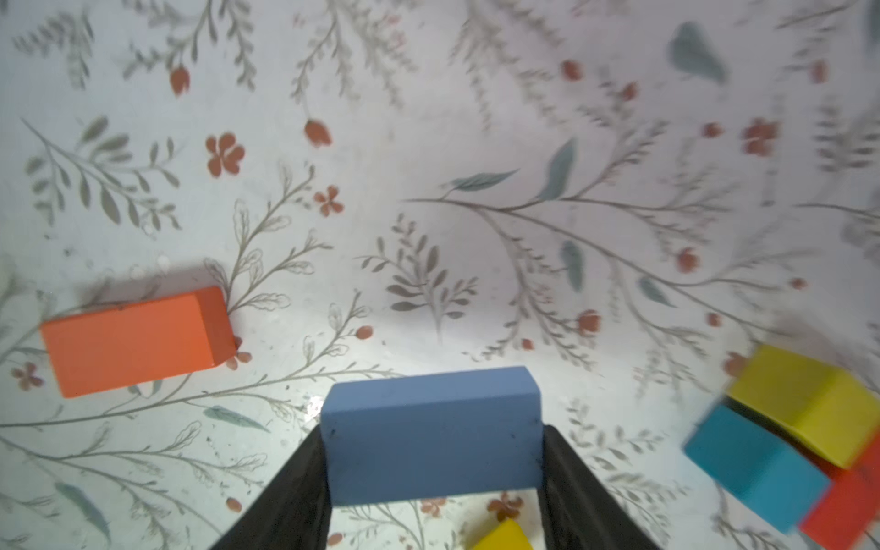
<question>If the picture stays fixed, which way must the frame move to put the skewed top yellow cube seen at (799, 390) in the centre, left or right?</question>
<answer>right</answer>
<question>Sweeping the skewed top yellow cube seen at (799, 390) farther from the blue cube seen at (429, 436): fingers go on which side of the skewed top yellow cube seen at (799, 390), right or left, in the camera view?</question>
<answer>left</answer>
